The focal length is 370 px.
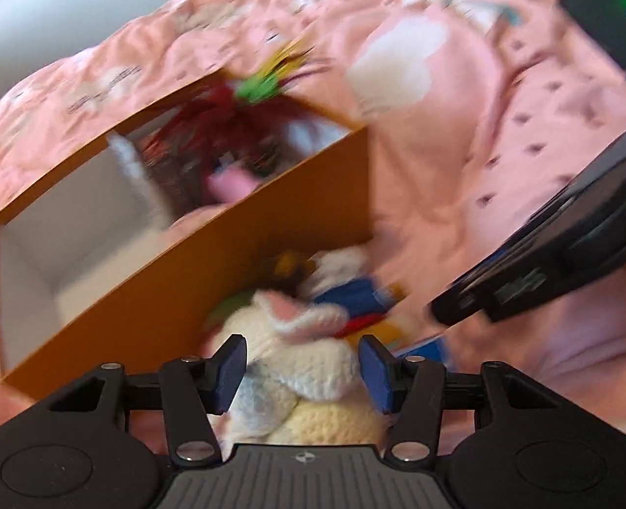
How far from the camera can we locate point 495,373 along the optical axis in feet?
0.283

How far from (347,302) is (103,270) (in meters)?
0.275

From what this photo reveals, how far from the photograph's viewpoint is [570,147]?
212 millimetres

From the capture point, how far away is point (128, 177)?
34.3 centimetres

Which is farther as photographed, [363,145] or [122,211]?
[122,211]

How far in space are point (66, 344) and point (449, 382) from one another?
193 millimetres

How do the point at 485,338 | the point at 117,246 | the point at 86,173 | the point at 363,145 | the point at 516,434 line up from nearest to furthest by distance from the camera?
the point at 516,434
the point at 485,338
the point at 363,145
the point at 86,173
the point at 117,246

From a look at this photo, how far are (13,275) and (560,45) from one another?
23.48 inches

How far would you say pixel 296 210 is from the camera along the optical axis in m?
0.237

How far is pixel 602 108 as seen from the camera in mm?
224

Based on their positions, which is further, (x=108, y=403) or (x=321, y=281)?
(x=321, y=281)

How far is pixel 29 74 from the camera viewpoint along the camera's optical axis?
140.7cm

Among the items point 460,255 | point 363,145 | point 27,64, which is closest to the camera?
point 363,145

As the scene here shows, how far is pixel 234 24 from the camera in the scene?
2.338ft

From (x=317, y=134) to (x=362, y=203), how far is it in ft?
0.223

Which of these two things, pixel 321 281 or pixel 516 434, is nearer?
pixel 516 434

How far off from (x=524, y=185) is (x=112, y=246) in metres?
0.397

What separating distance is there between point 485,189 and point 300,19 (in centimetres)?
56.0

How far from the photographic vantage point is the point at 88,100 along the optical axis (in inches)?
22.65

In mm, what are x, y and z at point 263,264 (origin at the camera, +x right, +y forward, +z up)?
(-33, 244, -7)

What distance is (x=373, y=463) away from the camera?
57mm

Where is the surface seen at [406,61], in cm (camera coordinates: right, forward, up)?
(9.4, 31.9, 19.1)

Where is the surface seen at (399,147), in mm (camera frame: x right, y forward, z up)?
(81, 326, 100)
